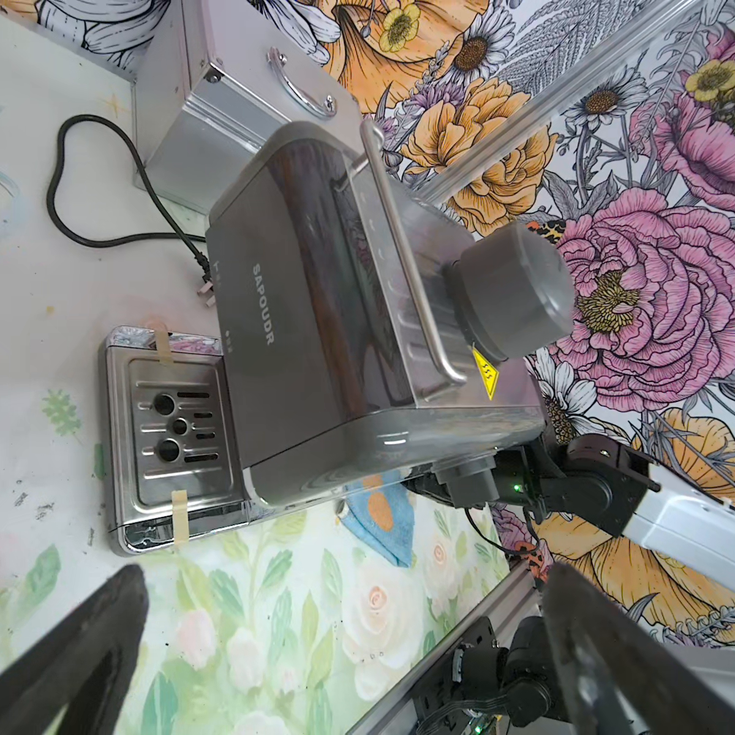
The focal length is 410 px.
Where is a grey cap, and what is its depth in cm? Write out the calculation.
Location: (512, 289)
Edges: (485, 237), (539, 347)
Apparent span = √((539 − 485)² + (347 − 237)²) = 123 px
Actual span ≈ 6.7 cm
Depth = focal length × actual span ÷ apparent span = 410 × 6.7 ÷ 123 = 22.3 cm
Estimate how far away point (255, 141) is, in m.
0.439
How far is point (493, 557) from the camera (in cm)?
68.3
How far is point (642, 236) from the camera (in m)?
0.683
